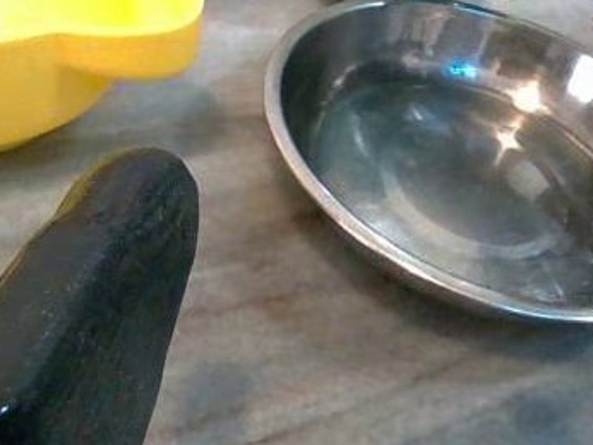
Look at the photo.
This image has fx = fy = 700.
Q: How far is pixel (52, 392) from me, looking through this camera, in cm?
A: 6.1 centimeters
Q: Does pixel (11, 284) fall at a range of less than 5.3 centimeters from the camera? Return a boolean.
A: false
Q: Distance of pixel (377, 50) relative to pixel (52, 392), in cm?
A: 22.2 centimeters
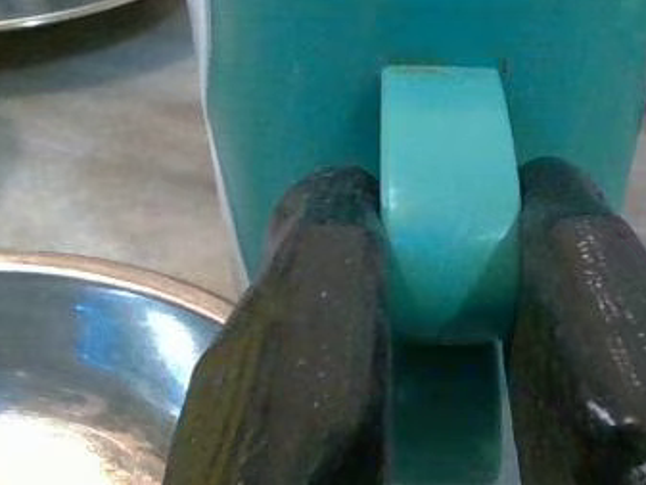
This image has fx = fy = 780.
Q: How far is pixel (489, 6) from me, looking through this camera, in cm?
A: 9.3 centimeters
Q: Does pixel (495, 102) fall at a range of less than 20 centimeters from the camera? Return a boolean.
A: true
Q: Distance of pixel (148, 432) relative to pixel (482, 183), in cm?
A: 8.8 centimeters
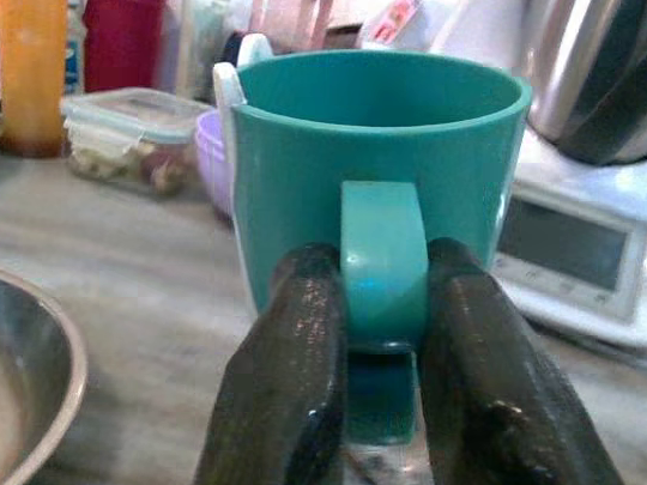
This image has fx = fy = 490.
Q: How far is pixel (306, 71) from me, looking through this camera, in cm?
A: 15.6 centimeters
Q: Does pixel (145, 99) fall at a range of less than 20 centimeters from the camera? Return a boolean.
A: false
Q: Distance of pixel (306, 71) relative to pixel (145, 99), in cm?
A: 33.4 centimeters
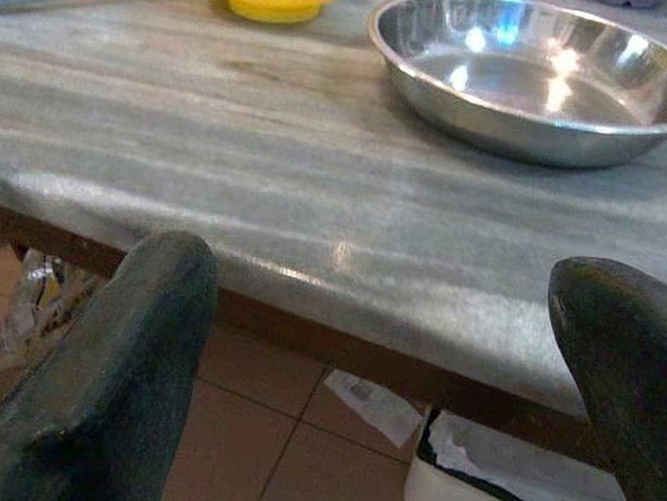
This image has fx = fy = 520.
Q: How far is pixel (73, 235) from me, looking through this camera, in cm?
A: 19.2 centimeters
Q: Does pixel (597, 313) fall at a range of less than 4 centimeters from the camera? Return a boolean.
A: false
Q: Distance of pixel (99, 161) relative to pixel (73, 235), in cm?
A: 2.9 centimeters
